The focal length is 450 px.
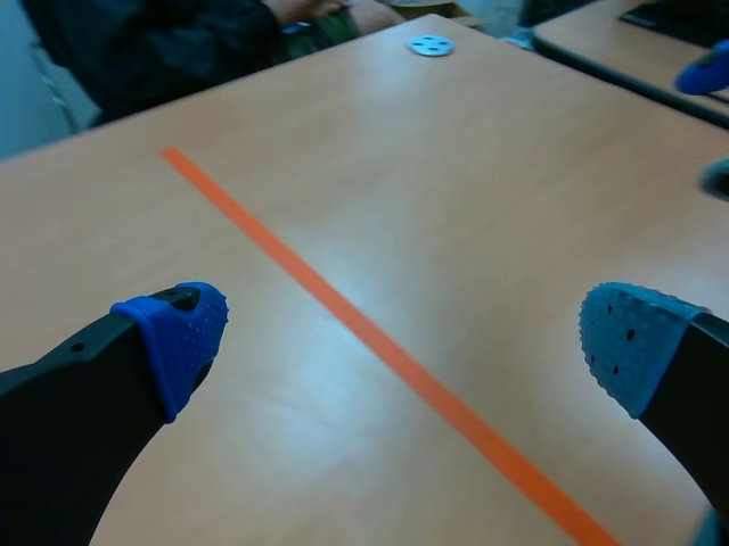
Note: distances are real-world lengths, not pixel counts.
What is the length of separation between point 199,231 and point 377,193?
0.602ft

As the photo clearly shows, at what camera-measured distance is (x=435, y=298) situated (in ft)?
1.281

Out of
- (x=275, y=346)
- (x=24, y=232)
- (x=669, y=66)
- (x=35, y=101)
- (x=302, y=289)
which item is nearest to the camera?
(x=275, y=346)

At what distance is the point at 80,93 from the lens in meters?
0.846

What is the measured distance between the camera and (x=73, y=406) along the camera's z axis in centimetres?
7.0

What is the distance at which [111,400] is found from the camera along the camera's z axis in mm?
78

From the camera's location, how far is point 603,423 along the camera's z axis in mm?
324

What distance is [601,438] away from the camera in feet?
1.040

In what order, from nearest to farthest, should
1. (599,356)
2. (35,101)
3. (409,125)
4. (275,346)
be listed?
(599,356) < (275,346) < (409,125) < (35,101)

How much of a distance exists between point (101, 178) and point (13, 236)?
0.102 meters

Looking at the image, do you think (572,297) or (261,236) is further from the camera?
(261,236)

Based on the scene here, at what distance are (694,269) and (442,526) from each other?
0.347m

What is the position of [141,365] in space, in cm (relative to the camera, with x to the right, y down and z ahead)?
(-4.4, 1.6, 8.6)

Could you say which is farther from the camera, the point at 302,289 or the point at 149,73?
the point at 149,73

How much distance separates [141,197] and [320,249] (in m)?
0.201

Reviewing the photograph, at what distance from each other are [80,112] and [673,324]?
3.509ft

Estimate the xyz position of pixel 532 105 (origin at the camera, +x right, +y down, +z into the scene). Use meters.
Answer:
(0.224, -0.242, 0.606)

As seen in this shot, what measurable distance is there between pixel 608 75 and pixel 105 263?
74.0 centimetres

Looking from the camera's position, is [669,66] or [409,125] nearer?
[409,125]

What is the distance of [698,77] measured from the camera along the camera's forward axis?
0.304 meters

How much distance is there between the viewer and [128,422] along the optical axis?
8.3 cm

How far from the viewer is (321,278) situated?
0.401m

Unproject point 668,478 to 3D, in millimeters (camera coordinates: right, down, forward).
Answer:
(204, 133, 301)
